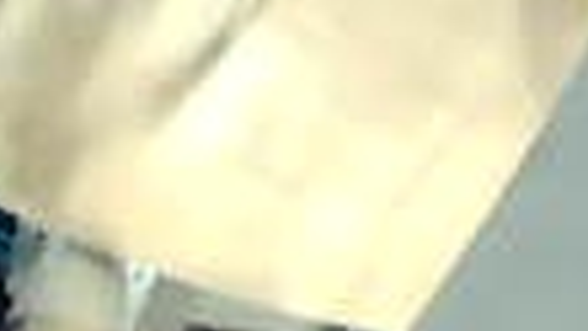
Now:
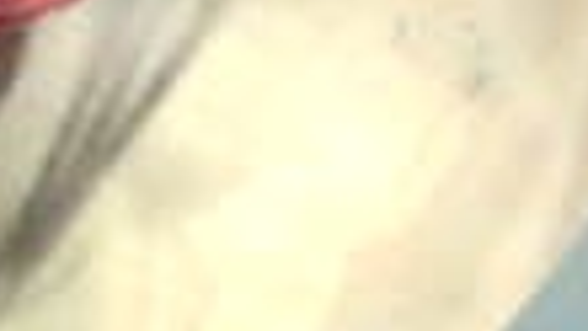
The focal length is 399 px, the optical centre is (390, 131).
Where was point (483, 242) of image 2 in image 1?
[442, 54]
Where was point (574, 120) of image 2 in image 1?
out of view
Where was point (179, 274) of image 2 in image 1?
[241, 16]
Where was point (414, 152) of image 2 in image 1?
out of view
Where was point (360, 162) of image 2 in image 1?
out of view
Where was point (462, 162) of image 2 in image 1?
out of view
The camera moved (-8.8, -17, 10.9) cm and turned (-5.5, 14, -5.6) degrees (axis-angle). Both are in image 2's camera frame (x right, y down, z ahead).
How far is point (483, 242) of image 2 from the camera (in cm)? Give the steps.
Same point in image 1: (442, 54)
Lens distortion: small
Without the rotation = (442, 54) rotated by (5.5, -14, 5.6) degrees = (354, 14)
Disparity in y = 14 − 242 = -228 px
Pixels from centre = 14 − 131 = -117 px
Depth = (focal length × move down − pixels from centre × move ahead) ÷ disparity = (399 × (-17) − (-117) × 10.9) ÷ (-228) = (-6783 − (-1275.3)) ÷ (-228) = -5507.7 ÷ (-228) = 24.2 cm
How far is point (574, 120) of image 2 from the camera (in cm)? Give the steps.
Same point in image 1: out of view, so can't triangulate
Depth by eye ≈ 23.6 cm
